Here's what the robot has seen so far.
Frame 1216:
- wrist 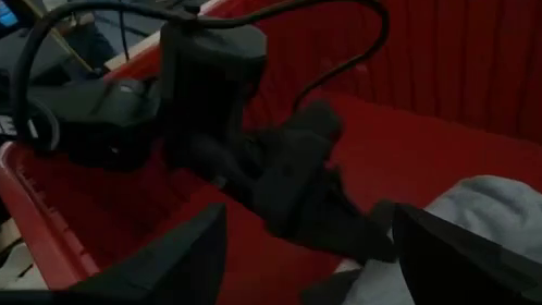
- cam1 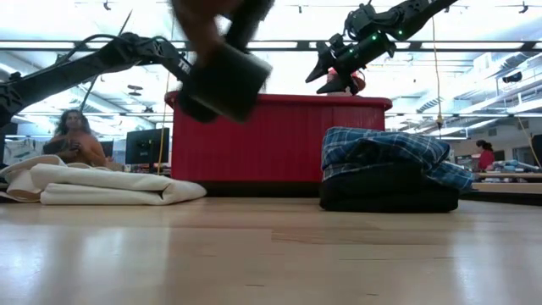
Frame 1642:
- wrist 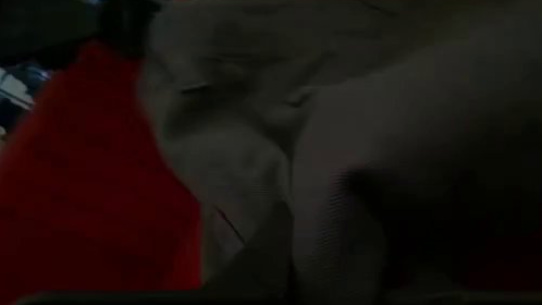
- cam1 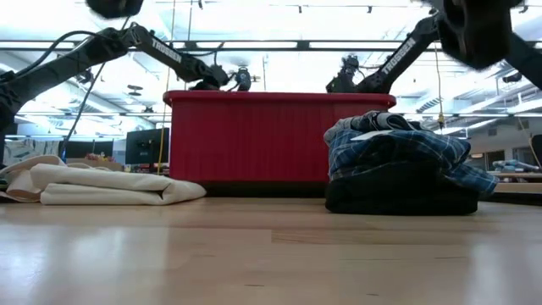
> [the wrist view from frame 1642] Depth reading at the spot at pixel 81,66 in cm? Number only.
33.9
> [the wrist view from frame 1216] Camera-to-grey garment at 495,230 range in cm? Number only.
24.1
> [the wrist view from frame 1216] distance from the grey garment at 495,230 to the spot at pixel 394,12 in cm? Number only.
27.4
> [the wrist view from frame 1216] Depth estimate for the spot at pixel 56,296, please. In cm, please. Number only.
3.8
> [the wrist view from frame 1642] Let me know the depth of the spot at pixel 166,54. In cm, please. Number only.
20.1
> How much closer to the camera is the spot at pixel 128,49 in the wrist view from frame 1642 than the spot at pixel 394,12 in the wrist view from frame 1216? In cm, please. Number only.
18.8
